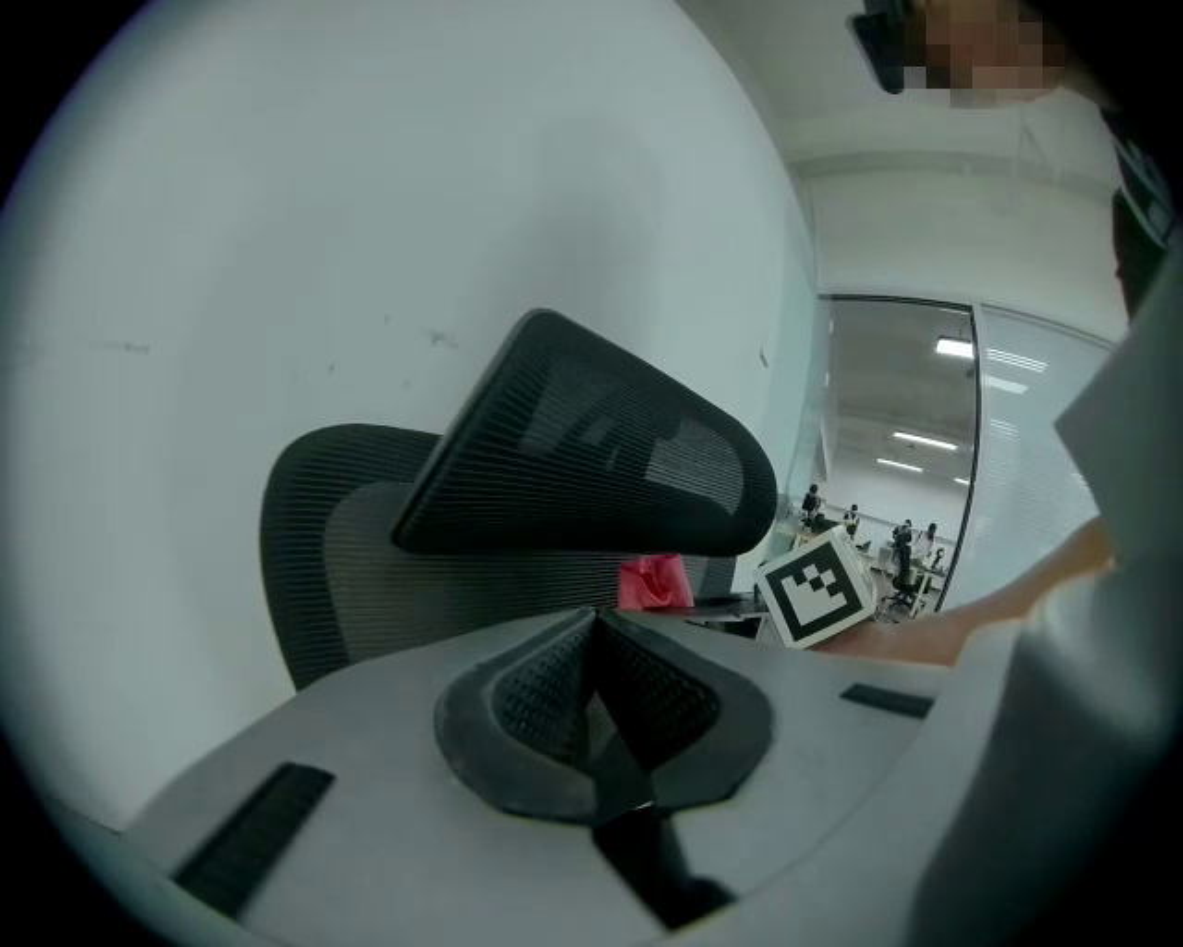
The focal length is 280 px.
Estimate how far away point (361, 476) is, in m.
0.156
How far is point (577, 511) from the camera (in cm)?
19.9
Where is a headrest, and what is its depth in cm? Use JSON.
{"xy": [592, 465], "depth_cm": 19.6}
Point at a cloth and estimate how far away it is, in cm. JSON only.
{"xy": [649, 585], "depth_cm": 25.2}
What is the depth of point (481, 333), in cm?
23.5
